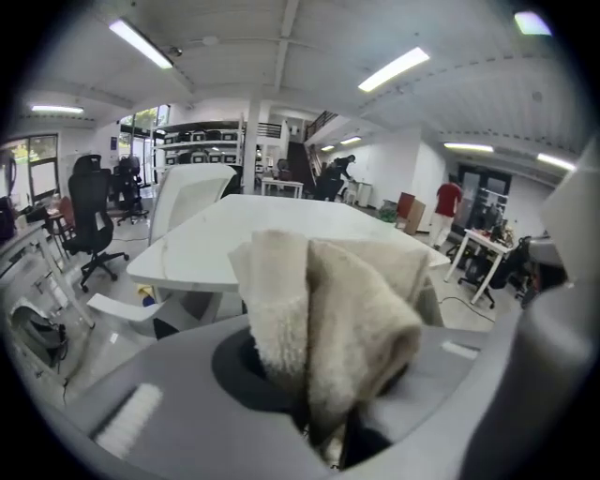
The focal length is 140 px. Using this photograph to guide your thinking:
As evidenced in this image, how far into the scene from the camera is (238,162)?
2293mm

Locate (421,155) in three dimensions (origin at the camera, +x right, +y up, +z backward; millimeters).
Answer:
(2870, 2008, -2513)

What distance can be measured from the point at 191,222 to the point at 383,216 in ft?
1.703

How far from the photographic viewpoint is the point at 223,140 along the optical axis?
211.2 centimetres

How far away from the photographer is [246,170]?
2.759 metres

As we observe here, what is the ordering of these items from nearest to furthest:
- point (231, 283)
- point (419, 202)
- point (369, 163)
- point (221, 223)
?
point (231, 283)
point (221, 223)
point (419, 202)
point (369, 163)

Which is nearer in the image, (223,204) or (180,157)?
(223,204)

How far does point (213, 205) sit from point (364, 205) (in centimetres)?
444.5

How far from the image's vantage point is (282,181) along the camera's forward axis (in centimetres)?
264.5

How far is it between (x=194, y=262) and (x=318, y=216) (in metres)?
0.397

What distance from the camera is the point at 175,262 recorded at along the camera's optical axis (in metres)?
0.164

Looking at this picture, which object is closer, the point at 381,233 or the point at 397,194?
the point at 381,233

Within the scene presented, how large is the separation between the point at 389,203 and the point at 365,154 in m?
2.308

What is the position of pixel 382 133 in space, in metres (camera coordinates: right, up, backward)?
(2.430, 3.209, -3.404)

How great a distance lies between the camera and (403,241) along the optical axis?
37.0 centimetres

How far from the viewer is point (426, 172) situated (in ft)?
9.002

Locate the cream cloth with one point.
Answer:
[328, 309]

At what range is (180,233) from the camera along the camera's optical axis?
24.3 cm
